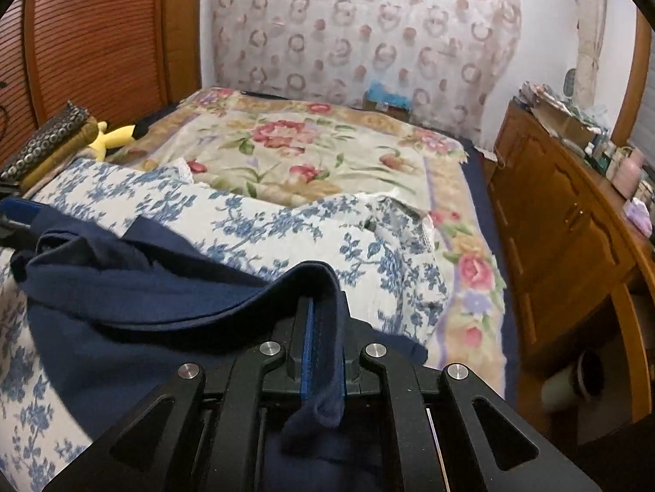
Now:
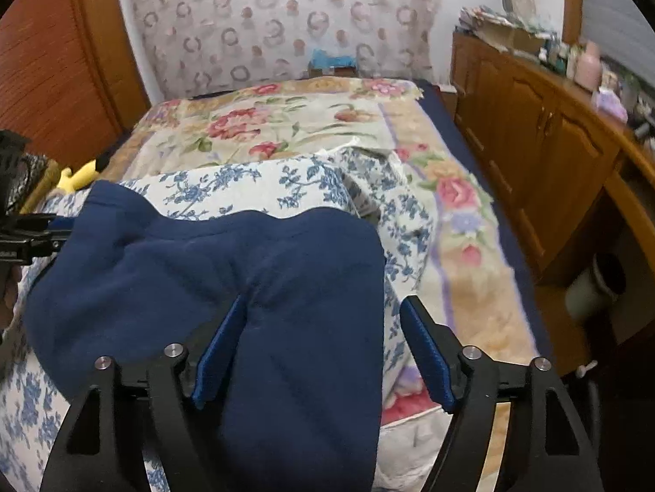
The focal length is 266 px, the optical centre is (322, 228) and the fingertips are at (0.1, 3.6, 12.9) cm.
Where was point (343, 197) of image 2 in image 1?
[398, 288]
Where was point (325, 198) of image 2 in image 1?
[382, 284]
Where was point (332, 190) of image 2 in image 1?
[390, 277]
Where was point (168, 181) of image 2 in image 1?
[219, 202]
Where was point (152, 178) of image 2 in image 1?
[200, 188]
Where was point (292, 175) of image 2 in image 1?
[353, 247]
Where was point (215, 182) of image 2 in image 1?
[271, 225]
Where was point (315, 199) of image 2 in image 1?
[372, 282]
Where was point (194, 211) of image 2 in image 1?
[246, 252]
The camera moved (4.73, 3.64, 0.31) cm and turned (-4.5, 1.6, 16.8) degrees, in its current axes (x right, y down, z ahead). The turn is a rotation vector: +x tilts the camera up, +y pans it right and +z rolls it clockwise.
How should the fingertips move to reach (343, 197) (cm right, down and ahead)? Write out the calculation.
Match in image 1: (398, 288)
Lens distortion: too large to triangulate
Depth by eye: about 20.3 cm
Right of the camera = (x - centre x) * depth / focal length = (343 - 322) * 20.3 / 266 = 1.6 cm
Down from the camera = (y - centre y) * depth / focal length = (197 - 228) * 20.3 / 266 = -2.4 cm
Offset = (right, down, depth) - fingertips = (1.6, -2.4, 20.3) - (0.1, 3.6, 12.9) = (1.5, -6.0, 7.4) cm
Would the fingertips close on that exact spot? no
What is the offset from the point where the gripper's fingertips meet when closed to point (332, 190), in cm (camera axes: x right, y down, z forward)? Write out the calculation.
Match in image 1: (390, 277)
Lens distortion: small
With the camera's turn undone = (390, 277) rotated by (4.5, -1.6, -16.8) degrees = (390, 235)
Disparity in x = 390 - 332 = 58 px
Pixels from centre = 390 - 322 = 68 px
Depth = (focal length * move right - pixels from centre * move ahead) / disparity = (266 * 4.73 - 68 * 0.31) / 58 = (1258.18 - 21.08) / 58 = 1237.1 / 58 = 21.3 cm
Right of the camera = (x - centre x) * depth / focal length = (332 - 322) * 21.3 / 266 = 0.8 cm
Down from the camera = (y - centre y) * depth / focal length = (190 - 228) * 21.3 / 266 = -3.0 cm
Offset = (right, down, depth) - fingertips = (0.8, -3.0, 21.3) - (0.1, 3.6, 12.9) = (0.7, -6.6, 8.4) cm
Would the fingertips close on that exact spot? no
